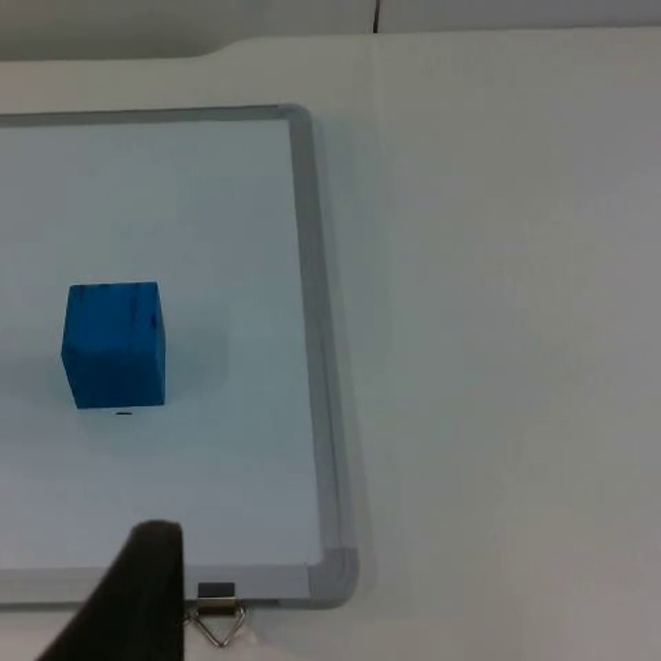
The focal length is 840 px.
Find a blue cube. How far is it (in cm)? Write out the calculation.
Pixel: (114, 331)
Edges: (111, 283), (115, 406)
Size in the image = √((115 − 111)² + (406 − 283)²) = 123 px
Real size ≈ 6.7 cm
Depth = focal length × real size ÷ size in the image = 840 × 6.7 ÷ 123 = 45.8 cm
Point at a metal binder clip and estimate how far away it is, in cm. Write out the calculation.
Pixel: (215, 602)
Edges: (195, 604), (243, 623)
Size in the image = √((243 − 195)² + (623 − 604)²) = 52 px
Real size ≈ 2.3 cm
Depth = focal length × real size ÷ size in the image = 840 × 2.3 ÷ 52 = 37.2 cm
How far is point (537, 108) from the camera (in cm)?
62.1
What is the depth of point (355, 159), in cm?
59.8
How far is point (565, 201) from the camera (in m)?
0.556
